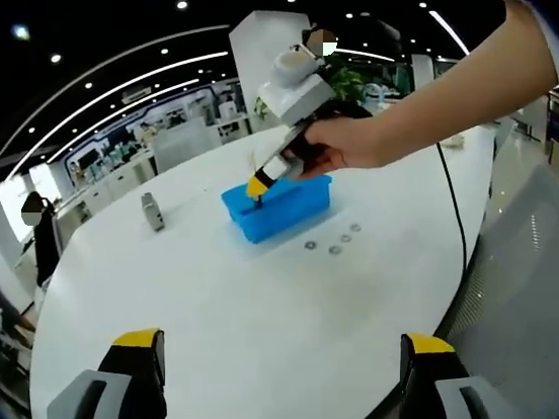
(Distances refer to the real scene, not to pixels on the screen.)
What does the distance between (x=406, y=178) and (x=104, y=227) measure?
0.941 m

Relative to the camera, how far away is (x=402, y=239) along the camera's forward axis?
0.868 feet

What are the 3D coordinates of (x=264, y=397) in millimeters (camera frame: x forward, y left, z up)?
(134, 14, -164)

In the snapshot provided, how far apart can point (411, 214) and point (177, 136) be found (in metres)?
1.629

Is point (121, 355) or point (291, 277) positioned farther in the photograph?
point (291, 277)

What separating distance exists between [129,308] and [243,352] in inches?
8.58

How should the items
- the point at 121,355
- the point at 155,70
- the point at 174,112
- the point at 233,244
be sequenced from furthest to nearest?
the point at 174,112 → the point at 155,70 → the point at 233,244 → the point at 121,355

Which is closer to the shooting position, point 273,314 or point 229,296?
point 273,314

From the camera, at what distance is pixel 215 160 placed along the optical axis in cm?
85.5

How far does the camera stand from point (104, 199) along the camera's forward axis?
6.142 ft

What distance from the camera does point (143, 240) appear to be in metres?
0.423

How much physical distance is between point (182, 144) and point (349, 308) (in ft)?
5.380

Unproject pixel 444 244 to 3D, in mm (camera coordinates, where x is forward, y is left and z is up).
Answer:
(234, -232, -43)

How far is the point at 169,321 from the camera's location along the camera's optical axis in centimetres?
22.5

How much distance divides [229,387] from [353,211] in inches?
12.30

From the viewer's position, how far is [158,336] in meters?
0.079

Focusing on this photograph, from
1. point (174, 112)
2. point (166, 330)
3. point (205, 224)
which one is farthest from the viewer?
point (174, 112)

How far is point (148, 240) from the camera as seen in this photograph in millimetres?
417

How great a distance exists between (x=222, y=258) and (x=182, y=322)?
4.63 inches

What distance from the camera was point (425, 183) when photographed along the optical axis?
0.376 meters

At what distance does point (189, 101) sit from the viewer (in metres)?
4.427

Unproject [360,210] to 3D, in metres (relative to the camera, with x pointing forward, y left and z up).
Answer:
(0.346, -0.137, 0.001)

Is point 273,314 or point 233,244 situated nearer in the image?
point 273,314
